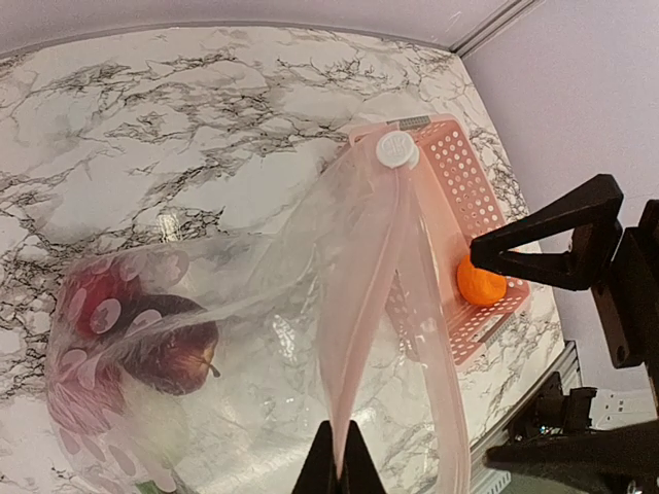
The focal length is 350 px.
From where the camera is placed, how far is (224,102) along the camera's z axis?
15.15 inches

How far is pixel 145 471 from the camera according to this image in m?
0.255

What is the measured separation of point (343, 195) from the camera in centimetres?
41.8

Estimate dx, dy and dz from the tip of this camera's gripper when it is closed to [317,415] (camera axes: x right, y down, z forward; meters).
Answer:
(-0.021, 0.124, 0.261)

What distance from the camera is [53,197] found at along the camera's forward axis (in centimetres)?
27.1

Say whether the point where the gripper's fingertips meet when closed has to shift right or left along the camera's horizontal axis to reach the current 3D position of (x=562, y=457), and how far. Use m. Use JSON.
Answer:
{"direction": "right", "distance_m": 0.068}

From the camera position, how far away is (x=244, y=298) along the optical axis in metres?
0.347

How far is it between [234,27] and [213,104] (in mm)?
151

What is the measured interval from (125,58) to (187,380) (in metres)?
0.386

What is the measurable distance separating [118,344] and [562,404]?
2.142 feet

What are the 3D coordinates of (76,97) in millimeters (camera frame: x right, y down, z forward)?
(-299, -180, 296)

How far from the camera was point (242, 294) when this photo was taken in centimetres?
34.8

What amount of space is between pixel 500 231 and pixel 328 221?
0.271 meters

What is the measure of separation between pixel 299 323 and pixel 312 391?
78mm

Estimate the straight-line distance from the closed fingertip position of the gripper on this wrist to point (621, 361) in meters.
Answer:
0.135

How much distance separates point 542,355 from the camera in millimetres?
580

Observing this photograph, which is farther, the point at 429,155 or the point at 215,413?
the point at 429,155

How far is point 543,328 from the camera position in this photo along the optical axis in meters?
0.598

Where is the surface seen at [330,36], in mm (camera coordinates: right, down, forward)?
(-10, -356, 495)

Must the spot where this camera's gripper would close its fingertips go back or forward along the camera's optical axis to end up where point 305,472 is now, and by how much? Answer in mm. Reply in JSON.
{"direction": "back", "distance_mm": 27}

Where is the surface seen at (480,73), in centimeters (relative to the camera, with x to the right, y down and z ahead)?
(33.1, -41.3, 67.8)

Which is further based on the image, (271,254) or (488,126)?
(488,126)

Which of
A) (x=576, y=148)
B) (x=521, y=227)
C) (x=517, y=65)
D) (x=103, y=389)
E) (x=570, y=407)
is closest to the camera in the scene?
(x=521, y=227)

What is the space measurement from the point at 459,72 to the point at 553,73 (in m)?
0.206

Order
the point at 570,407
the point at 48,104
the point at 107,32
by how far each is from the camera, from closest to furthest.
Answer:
the point at 48,104 → the point at 107,32 → the point at 570,407

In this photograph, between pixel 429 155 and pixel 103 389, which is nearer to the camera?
pixel 103 389

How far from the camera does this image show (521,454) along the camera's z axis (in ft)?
0.281
